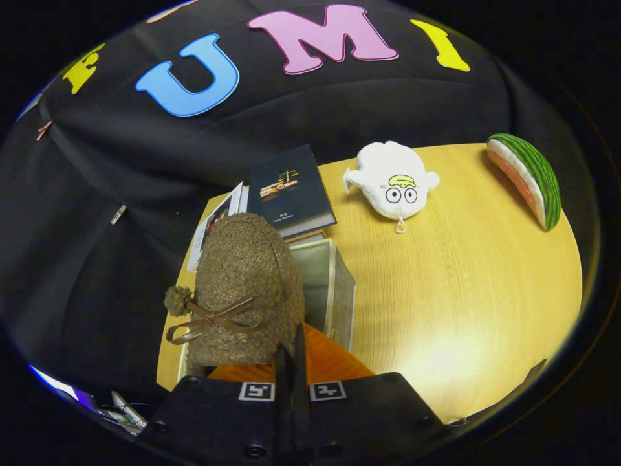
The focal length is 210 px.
Q: How far off is the round wooden table near x=455, y=291 from whoever took this picture?
[a] 3.0 centimetres
[b] 6.5 centimetres
[c] 13.7 centimetres
[d] 29.2 centimetres
A: d
Q: Let me know the depth of the brown woolly shoe near x=244, y=285.
[a] 19.4 centimetres
[b] 7.4 centimetres
[c] 12.0 centimetres
[d] 31.5 centimetres
A: c
Q: From this vantage point, how far off is the surface at x=218, y=274?
[a] 3.0 centimetres
[b] 12.5 centimetres
[c] 7.8 centimetres
[d] 4.8 centimetres
A: b
Q: Straight-line distance, the white plush toy near x=393, y=181 to the round wooden table near x=455, y=291?
[a] 51.5 centimetres
[b] 25.4 centimetres
[c] 36.2 centimetres
A: b
